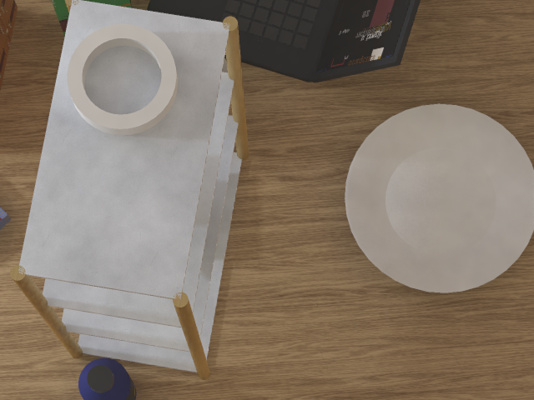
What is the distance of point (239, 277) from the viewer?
2.394m

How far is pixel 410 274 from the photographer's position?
2.374 meters

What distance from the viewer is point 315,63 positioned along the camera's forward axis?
7.999 feet

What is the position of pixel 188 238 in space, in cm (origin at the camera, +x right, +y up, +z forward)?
(-7.4, -3.7, 186.6)

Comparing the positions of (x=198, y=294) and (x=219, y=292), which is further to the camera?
(x=219, y=292)

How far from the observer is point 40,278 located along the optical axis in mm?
2396

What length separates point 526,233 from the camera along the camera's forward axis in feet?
7.806

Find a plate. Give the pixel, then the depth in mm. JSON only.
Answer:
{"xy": [440, 198], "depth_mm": 2408}

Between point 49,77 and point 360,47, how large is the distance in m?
0.399

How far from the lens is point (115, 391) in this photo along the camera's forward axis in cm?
224.2

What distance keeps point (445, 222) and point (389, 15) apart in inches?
10.71

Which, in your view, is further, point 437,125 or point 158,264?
point 437,125

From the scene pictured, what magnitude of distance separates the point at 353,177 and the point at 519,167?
0.203 meters

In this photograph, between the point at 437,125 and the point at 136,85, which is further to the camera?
the point at 437,125

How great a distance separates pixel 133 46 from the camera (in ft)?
6.257

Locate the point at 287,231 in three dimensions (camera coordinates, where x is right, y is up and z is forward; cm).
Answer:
(2.5, -3.8, 240.6)

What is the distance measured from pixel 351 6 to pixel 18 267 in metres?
0.711

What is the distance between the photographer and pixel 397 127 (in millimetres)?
2414
